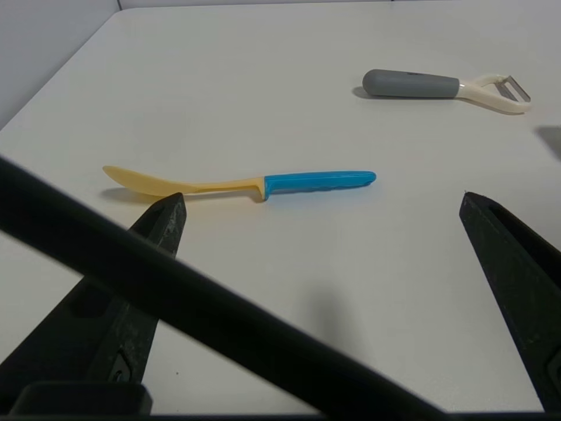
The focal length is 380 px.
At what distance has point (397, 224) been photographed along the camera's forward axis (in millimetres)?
233

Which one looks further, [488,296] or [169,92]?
[169,92]

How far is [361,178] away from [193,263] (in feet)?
0.40

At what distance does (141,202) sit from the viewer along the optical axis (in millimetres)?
260

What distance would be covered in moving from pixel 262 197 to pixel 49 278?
0.438ft

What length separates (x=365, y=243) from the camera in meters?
0.22

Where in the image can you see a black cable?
(153, 292)

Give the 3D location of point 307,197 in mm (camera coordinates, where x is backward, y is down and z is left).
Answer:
(-255, -8, -19)

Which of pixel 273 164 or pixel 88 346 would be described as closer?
pixel 88 346

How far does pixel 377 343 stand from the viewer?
0.588 feet

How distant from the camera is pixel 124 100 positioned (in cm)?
36.3

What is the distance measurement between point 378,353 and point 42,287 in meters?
0.18

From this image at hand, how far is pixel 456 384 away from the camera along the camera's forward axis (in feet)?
0.54

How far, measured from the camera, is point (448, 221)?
23.2cm

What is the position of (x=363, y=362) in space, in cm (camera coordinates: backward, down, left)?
(-17.3, 7.0, -3.9)

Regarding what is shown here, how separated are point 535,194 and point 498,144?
59 mm

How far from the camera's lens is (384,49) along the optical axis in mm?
422

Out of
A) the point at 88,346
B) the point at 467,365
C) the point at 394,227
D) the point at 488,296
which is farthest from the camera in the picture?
the point at 394,227
